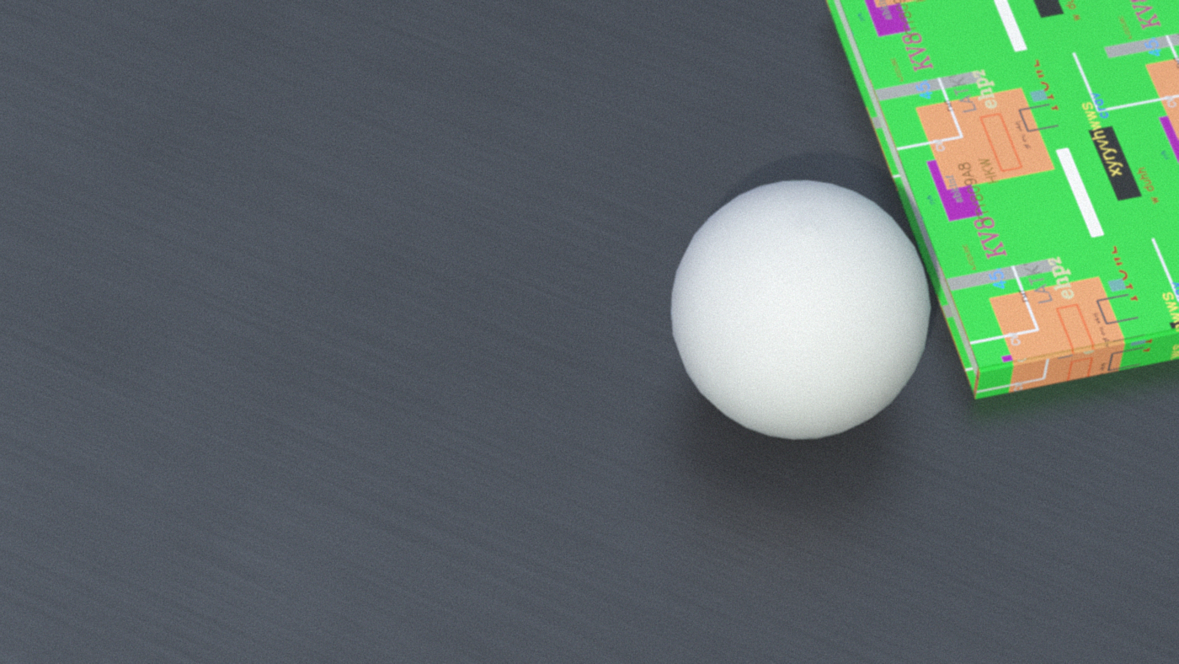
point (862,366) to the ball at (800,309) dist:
23mm
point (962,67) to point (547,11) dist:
121mm
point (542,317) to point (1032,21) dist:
168mm
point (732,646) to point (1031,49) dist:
206mm
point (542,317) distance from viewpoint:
926mm
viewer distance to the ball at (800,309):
854mm
